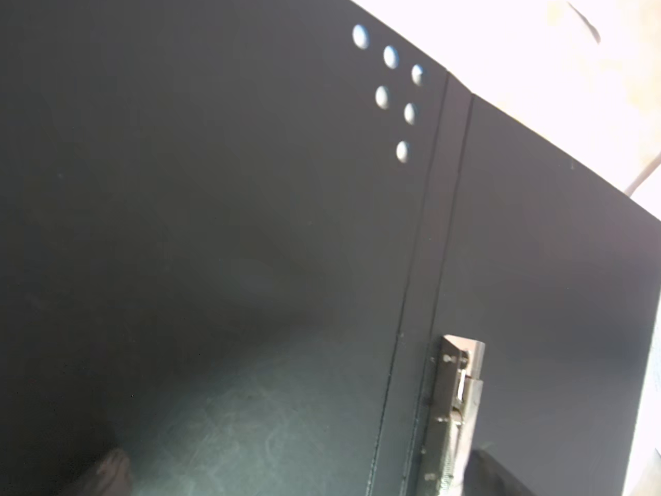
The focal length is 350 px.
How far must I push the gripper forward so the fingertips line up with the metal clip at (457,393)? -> 5.1 centimetres
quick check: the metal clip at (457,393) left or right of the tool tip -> right
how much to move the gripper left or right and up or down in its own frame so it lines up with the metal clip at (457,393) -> right by 7.3 centimetres; down by 2.5 centimetres
